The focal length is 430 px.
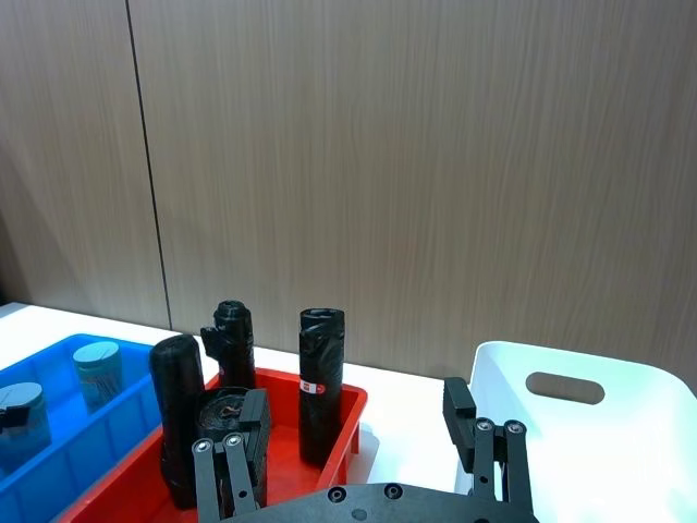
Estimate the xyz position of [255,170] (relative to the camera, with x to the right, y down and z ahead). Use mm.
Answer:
(-130, -130, 610)

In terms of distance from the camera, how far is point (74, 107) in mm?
665

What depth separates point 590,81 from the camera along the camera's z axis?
455mm

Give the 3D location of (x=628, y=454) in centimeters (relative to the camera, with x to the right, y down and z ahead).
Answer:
(30.0, 20.5, 45.2)

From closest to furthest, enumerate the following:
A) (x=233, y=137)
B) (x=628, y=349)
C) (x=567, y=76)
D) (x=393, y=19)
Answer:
(x=567, y=76), (x=393, y=19), (x=628, y=349), (x=233, y=137)

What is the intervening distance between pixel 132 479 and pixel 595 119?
0.578 metres

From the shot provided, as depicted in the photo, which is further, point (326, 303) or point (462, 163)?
point (326, 303)

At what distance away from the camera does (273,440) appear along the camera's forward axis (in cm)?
48.6

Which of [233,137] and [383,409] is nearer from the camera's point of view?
[383,409]

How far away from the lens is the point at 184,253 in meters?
0.692

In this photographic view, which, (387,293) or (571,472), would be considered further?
(387,293)

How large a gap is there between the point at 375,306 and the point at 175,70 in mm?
438

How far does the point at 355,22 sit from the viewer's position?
1.672 ft

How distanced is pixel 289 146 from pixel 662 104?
431mm

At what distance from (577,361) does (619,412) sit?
0.069 m

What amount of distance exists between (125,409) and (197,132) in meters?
0.384

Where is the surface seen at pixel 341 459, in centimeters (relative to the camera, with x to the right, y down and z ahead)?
(-0.5, 17.3, 37.5)

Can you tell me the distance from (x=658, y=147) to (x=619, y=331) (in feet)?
0.724

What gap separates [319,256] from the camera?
0.620 metres

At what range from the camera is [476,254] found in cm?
55.0

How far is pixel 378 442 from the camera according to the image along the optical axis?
495mm

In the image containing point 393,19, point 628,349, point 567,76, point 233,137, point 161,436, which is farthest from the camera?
point 233,137

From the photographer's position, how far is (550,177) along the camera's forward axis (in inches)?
19.52
